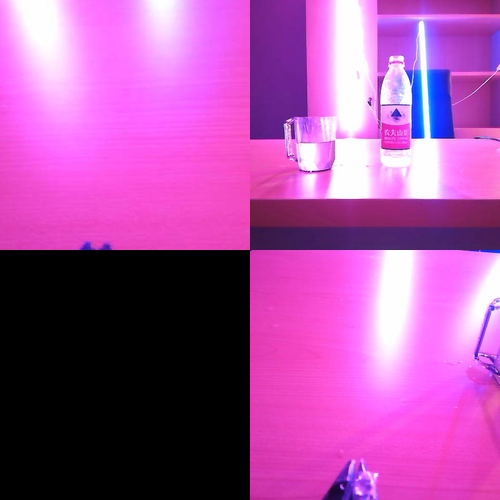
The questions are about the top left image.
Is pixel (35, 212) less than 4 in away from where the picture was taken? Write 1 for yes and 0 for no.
0
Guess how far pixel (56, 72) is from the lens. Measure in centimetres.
36.3 cm
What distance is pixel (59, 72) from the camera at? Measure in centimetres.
36.4 cm
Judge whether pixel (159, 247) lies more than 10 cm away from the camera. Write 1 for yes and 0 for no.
1
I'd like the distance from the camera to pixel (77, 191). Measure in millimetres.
257 mm
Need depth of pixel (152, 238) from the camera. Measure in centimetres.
22.8 cm
